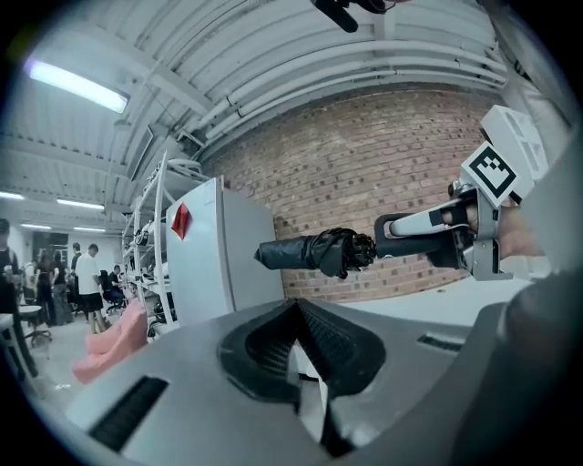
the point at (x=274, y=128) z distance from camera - 117.2cm.
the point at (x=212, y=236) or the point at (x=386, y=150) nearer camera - The point at (x=212, y=236).
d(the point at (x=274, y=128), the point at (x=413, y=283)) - 174.6cm.
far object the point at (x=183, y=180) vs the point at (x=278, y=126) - The point at (x=278, y=126).
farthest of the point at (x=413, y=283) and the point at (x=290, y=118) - The point at (x=290, y=118).
